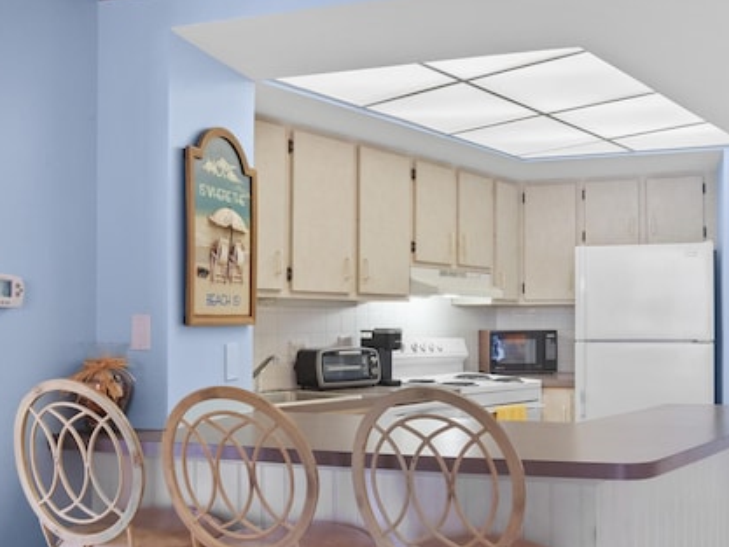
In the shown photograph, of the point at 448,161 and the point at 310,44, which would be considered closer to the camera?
the point at 310,44

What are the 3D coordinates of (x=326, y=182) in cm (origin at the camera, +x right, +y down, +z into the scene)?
(-18, -42, 447)

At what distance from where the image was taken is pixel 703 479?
2.95 metres

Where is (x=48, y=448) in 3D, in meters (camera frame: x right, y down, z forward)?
(-0.98, 0.55, 3.00)

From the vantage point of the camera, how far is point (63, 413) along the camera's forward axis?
120 inches

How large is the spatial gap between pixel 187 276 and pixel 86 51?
0.81 m

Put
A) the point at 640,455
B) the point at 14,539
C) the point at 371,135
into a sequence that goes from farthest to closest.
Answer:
the point at 371,135
the point at 14,539
the point at 640,455

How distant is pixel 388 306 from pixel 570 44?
2.61 m

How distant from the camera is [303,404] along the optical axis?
4.05 metres

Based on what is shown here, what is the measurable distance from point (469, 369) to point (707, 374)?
1.62 metres

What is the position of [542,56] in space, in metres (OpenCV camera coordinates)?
(0.65, -0.79, 3.46)

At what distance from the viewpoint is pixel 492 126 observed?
185 inches

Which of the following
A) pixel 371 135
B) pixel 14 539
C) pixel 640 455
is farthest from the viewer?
pixel 371 135

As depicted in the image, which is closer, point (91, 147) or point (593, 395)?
point (91, 147)

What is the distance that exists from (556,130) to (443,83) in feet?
3.53

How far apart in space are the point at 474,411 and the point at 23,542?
1.66 m

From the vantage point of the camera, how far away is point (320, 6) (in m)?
2.90

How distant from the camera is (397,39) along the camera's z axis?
10.3 ft

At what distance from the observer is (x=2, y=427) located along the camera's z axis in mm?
2814

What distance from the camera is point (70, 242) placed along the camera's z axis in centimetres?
311

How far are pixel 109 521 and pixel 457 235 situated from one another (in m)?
3.07

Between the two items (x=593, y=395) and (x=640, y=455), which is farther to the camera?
(x=593, y=395)

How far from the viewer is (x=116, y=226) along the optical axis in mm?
3196
